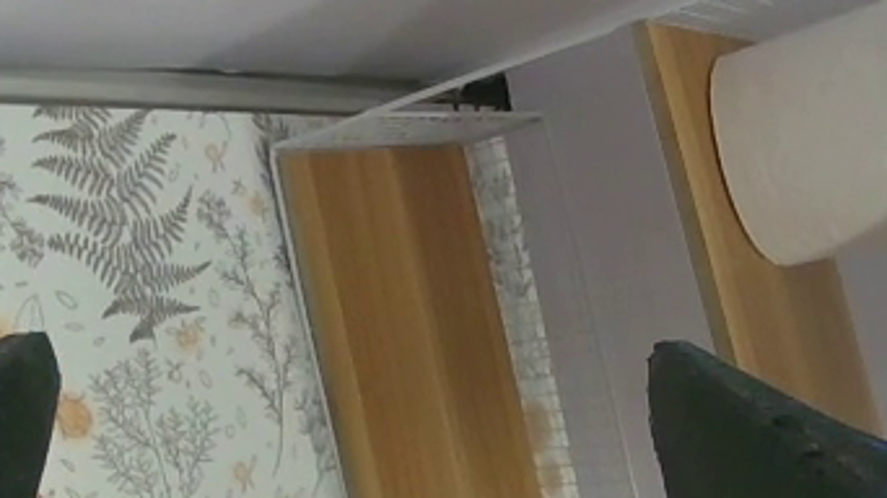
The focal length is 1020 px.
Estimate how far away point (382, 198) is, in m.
0.66
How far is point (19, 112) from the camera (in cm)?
48.9
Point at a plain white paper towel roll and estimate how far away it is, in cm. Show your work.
Pixel: (854, 123)
Endpoints: (825, 22), (886, 237)
Apparent size = √((886 − 825)² + (237 − 22)²) = 223 px
Actual size ≈ 10.0 cm
Depth = focal length × actual size ÷ apparent size = 1020 × 10.0 ÷ 223 = 45.7 cm
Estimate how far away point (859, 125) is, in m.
0.43
